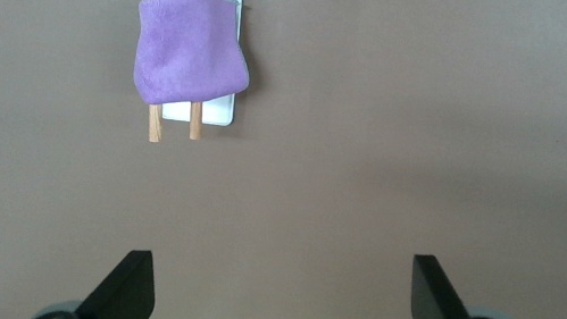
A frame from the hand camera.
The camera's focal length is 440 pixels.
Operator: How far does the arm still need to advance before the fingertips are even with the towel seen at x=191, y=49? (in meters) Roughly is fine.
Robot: 0.35 meters.
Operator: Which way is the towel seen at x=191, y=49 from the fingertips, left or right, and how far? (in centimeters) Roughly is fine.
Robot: Left 13 centimeters.
